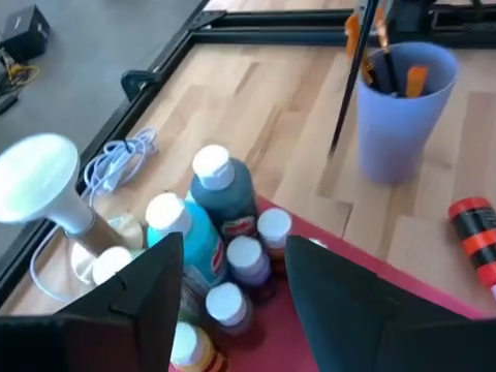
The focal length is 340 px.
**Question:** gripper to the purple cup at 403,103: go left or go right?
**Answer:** right

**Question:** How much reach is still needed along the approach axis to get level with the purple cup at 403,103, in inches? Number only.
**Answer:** 7.6

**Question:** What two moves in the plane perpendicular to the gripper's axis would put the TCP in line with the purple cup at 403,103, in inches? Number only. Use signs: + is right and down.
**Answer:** [6.2, -1.1]

